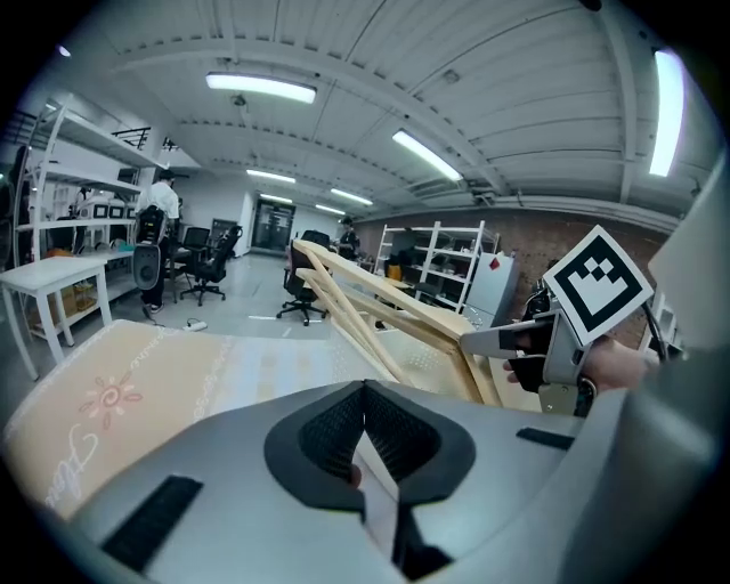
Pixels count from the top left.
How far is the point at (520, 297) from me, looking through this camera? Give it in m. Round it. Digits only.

2.21

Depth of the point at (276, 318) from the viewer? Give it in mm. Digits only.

2098

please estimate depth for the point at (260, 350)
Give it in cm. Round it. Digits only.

33

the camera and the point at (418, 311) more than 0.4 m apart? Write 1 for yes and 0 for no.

0

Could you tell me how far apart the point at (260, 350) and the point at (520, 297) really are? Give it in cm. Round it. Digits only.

331

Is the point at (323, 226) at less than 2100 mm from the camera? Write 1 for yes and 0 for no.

0

